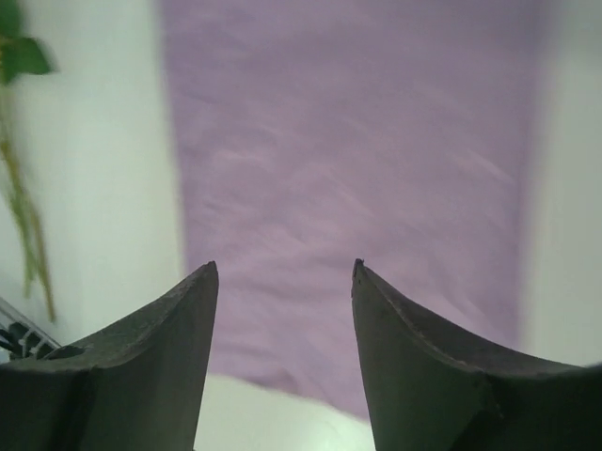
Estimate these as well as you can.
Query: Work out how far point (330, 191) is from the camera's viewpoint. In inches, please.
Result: approximately 11.1 in
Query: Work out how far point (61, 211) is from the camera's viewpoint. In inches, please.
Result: approximately 17.1 in
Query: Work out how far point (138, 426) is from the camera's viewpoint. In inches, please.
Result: approximately 2.7 in
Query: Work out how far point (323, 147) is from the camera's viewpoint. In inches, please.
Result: approximately 10.9 in
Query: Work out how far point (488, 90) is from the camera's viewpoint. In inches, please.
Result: approximately 8.8 in
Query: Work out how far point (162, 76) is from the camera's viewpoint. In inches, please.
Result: approximately 12.9 in
